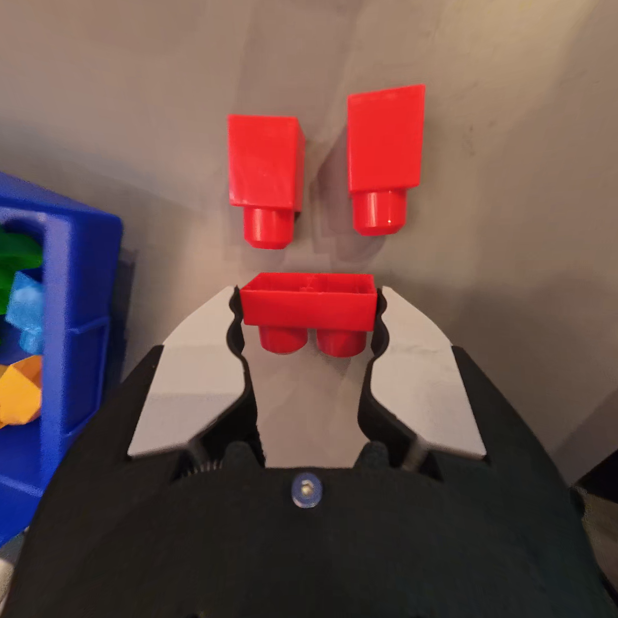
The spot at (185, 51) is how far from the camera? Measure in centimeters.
13.7 centimeters.

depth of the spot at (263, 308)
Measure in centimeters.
12.2 centimeters.

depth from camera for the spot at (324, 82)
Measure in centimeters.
13.4 centimeters.

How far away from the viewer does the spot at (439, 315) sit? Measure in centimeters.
16.1 centimeters.

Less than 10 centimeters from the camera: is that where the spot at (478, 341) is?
No.

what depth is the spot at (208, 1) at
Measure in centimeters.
13.0 centimeters.

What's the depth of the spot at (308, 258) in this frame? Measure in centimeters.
16.1 centimeters.

